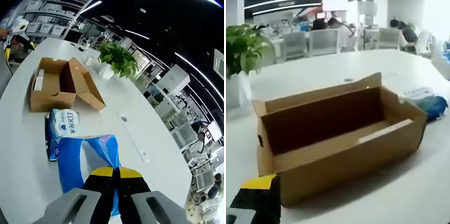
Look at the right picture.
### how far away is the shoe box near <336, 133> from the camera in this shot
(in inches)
about 14.8 in

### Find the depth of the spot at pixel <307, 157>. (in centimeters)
about 31.9 cm

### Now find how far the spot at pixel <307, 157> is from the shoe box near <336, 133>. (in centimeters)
about 9.3 cm

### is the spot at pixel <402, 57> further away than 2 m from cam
no

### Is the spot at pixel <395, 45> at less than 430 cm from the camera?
yes

